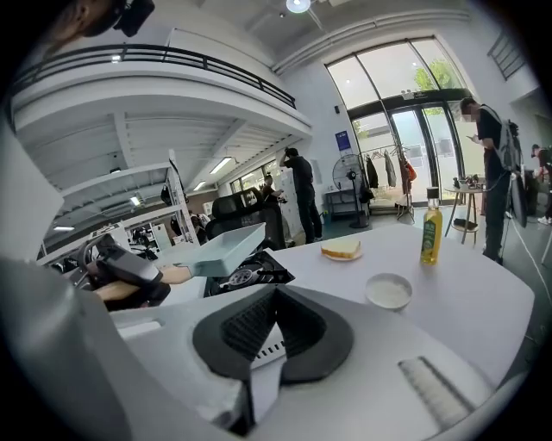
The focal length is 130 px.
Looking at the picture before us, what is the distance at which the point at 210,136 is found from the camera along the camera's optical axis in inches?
87.20

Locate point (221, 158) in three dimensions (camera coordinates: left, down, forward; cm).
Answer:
(146.6, -170.7, 315.4)

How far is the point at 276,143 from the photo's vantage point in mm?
3528

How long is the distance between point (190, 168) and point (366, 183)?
457.9 centimetres

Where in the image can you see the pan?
(219,245)

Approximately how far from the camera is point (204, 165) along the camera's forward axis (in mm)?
3151

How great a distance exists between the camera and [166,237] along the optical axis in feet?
14.652

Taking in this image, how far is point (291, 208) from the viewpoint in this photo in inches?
135.99

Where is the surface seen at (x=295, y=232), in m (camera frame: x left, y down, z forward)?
(-0.498, 0.272, 3.320)

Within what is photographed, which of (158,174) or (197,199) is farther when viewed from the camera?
(197,199)

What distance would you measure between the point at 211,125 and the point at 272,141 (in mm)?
1931

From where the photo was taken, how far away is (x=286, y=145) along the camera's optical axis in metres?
3.353

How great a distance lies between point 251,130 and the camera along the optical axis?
2.547 m

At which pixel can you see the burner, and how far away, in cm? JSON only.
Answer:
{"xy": [247, 276], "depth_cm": 30.0}

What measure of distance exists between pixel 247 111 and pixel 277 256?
2.054m

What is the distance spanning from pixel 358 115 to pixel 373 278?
12.064 ft

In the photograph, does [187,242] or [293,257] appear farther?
[187,242]

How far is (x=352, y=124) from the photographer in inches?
91.29

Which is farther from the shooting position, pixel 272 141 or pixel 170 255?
pixel 272 141
